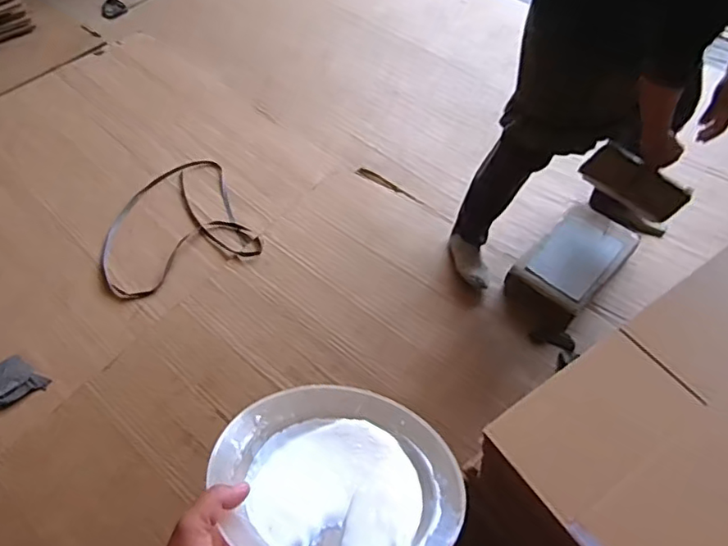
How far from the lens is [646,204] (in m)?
1.28

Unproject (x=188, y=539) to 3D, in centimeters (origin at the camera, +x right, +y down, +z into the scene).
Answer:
(-13.5, 20.1, 43.1)

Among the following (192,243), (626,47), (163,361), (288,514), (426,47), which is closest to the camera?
(288,514)

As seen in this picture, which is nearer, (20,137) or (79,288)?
(79,288)

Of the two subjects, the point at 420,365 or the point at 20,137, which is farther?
the point at 20,137

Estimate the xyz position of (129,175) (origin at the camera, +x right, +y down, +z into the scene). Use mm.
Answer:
(-729, -304, 1648)

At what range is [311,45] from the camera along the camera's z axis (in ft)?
6.86

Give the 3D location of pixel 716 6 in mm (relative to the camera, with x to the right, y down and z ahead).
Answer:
(609, -468, 1018)

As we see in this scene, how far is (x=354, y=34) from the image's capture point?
212.8 centimetres

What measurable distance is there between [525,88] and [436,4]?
1088 mm

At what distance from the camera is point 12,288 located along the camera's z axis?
1.43m

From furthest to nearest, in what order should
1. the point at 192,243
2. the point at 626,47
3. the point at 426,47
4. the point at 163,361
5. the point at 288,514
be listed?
the point at 426,47 → the point at 192,243 → the point at 163,361 → the point at 626,47 → the point at 288,514

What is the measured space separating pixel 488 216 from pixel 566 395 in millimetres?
778

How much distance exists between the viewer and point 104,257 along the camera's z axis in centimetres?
150.1

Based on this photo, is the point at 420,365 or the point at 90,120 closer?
the point at 420,365

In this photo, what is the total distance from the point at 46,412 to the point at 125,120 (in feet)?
3.06

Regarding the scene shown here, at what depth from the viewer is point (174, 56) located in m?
1.96

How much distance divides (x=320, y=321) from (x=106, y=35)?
143.6 cm

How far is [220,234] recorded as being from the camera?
160.5cm

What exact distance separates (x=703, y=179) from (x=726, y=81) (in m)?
0.75

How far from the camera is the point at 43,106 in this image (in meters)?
1.66

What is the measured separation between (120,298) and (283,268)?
17.69 inches

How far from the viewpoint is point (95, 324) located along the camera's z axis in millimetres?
1410
